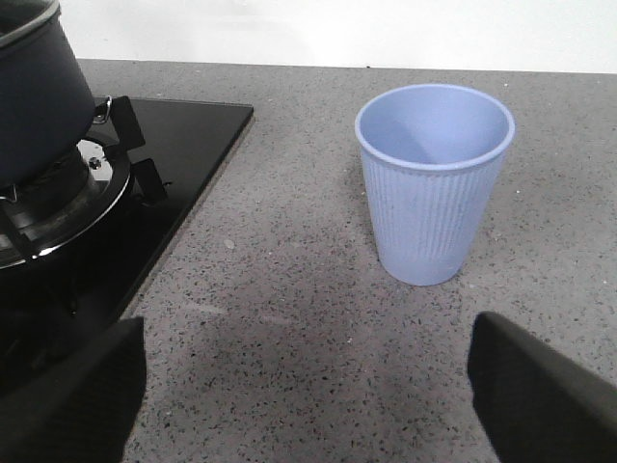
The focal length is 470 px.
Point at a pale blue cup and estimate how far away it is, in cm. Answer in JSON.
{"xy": [434, 184], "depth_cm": 23.1}
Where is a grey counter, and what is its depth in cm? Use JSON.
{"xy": [290, 319], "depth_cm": 29.9}
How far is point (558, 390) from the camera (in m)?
0.080
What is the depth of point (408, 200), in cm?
24.4
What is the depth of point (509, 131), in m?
0.236
